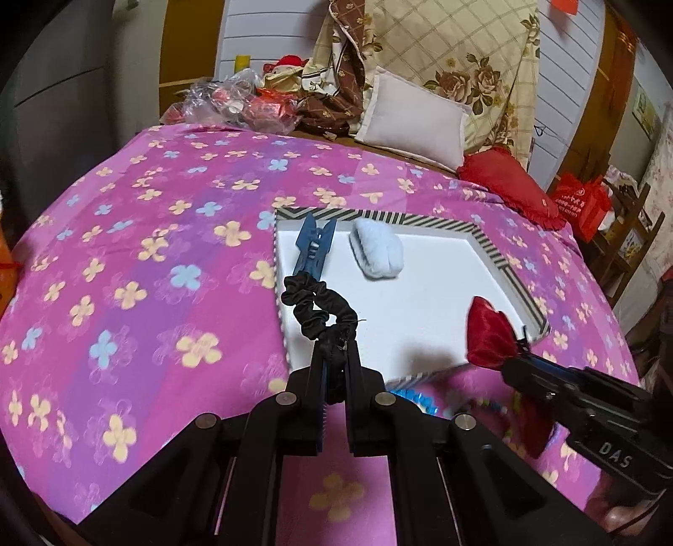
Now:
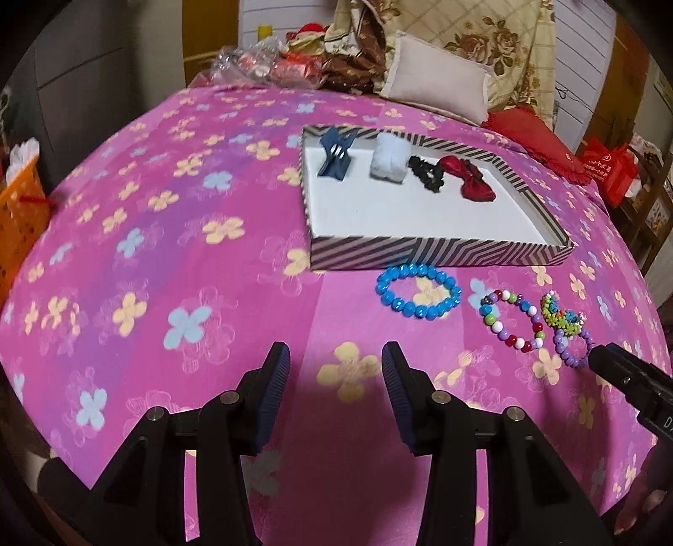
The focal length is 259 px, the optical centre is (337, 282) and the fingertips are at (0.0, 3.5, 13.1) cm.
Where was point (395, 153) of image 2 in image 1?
[375, 244]
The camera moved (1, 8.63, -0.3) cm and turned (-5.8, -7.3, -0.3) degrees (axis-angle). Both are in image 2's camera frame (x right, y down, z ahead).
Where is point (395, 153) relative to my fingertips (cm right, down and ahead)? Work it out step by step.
Match in image 1: (375, 244)
Lens distortion: too large to triangulate
Depth by eye ≈ 26.8 cm
Right of the camera ≈ 6.7 cm
Down from the camera ≈ -14.8 cm
Offset = (right, down, depth) − fingertips = (6.7, -14.8, 26.8) − (0.0, 3.5, 13.1) = (6.7, -18.3, 13.7) cm
Would the fingertips close on that exact spot? no
